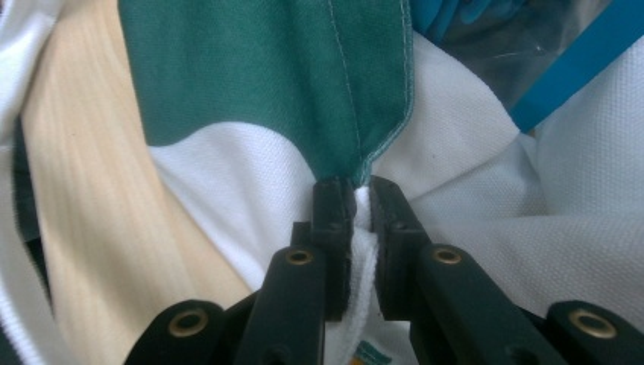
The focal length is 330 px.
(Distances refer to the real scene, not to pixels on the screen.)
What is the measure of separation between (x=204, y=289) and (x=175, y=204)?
1.79 inches

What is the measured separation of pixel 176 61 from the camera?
0.144 metres

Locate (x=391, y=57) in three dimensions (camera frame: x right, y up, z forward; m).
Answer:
(0.025, 0.045, 0.118)

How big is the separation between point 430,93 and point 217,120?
91 mm

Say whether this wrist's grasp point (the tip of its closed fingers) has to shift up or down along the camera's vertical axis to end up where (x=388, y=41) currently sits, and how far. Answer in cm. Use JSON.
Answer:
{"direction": "up", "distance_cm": 5.6}

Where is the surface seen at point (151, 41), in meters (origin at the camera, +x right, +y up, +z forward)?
(-0.078, 0.064, 0.151)

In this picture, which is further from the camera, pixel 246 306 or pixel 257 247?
pixel 257 247

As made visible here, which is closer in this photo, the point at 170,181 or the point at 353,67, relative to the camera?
the point at 353,67

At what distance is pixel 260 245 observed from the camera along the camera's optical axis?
0.126m

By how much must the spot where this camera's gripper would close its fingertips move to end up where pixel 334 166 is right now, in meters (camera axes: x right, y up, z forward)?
(-0.004, 0.012, 0.011)

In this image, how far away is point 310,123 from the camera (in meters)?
0.123

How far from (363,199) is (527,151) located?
0.310 ft

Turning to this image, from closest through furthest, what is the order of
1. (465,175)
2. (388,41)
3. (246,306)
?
(246,306)
(388,41)
(465,175)

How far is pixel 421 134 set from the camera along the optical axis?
0.147 m

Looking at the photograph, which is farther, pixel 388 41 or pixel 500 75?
pixel 500 75

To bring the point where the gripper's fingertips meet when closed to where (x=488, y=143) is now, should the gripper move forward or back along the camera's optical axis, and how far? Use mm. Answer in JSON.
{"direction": "forward", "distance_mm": 27}

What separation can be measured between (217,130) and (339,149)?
0.162 feet

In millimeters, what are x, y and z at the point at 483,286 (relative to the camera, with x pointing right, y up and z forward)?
(30, -19, 61)

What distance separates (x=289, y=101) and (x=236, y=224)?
2.11 inches

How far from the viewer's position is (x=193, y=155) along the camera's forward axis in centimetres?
14.1

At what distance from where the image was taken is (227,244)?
14.1 centimetres

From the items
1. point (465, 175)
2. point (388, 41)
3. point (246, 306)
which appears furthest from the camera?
point (465, 175)

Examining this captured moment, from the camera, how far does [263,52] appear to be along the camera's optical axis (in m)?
0.135

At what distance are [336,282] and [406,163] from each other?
88mm

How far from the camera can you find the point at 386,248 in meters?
0.078

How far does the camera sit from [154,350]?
0.052 meters

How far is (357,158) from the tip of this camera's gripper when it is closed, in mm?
17
